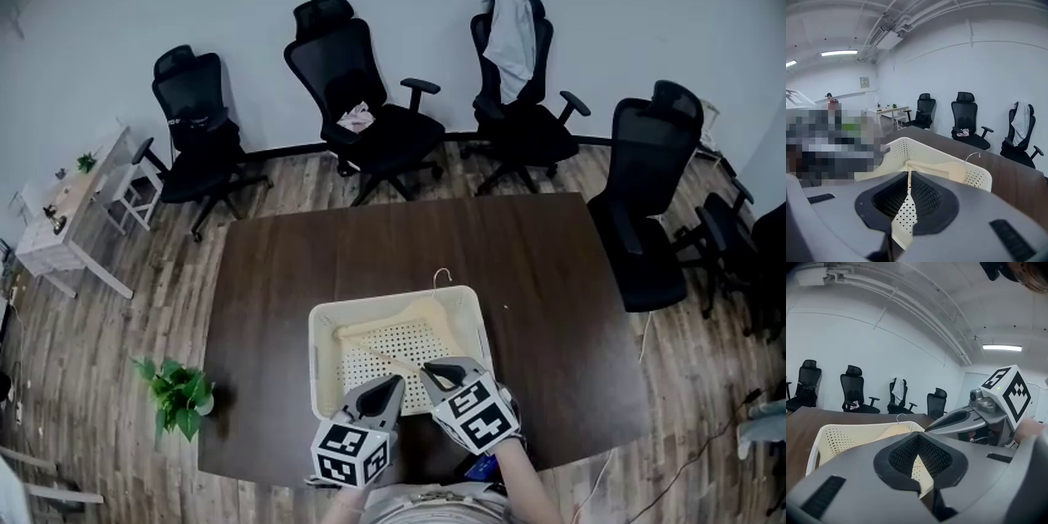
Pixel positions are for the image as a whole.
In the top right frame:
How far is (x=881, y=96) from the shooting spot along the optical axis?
3.98m

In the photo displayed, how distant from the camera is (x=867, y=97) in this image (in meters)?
3.90

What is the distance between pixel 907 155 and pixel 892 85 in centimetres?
340.7

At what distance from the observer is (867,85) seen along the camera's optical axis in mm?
3655

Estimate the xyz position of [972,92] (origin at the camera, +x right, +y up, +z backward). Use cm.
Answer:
(104.7, 71.1, -135.7)

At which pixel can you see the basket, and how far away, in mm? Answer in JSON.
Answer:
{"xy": [978, 176], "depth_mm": 206}

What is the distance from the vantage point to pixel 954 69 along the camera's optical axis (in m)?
1.42

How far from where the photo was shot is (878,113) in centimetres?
187.8

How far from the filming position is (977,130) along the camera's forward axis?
1475mm

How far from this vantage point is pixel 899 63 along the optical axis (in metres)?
2.37

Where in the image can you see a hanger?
[945,169]

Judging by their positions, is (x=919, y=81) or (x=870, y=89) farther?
(x=870, y=89)

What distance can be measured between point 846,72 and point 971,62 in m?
4.75

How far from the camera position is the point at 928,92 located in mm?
2047

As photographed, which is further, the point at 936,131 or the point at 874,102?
the point at 874,102

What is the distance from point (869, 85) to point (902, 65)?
2504 millimetres

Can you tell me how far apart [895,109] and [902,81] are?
3.864 feet

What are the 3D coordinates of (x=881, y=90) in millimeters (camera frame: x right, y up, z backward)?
(-1753, 2064, -3760)
